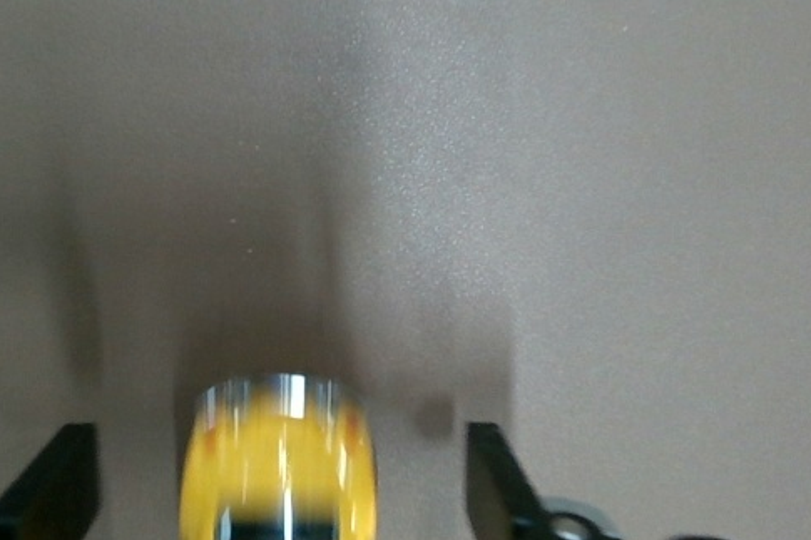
1. From the wrist camera view, how far is the yellow beetle car at pixel x=278, y=490 from the fingertips?
[a] 4.1 cm
[b] 23.6 cm
[c] 7.3 cm
[d] 13.2 cm
[a]
